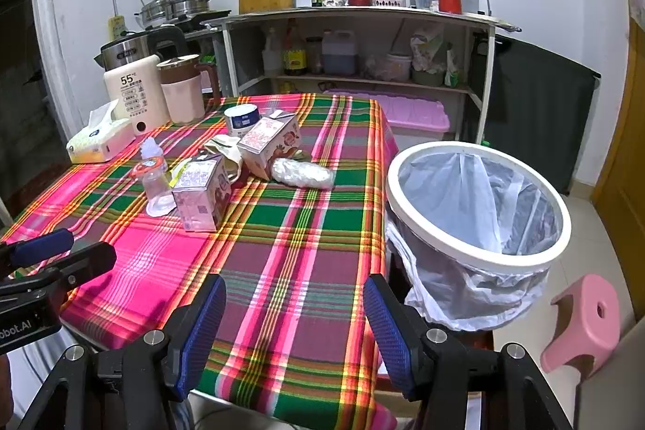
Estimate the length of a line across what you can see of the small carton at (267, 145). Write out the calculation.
True span ≈ 8.2 cm
Edge pixels: (248, 167), (295, 115)
Span in the image = sqrt((295 - 248)^2 + (167 - 115)^2) = 70 px
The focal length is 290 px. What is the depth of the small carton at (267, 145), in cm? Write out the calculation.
Depth = focal length * true span / span in the image = 290 * 8.2 / 70 = 34.0 cm
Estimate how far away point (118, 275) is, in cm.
23.4
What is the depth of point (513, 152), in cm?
106.0
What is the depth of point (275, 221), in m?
0.280
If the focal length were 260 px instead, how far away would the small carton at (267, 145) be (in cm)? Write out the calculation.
Depth = focal length * true span / span in the image = 260 * 8.2 / 70 = 30.5 cm
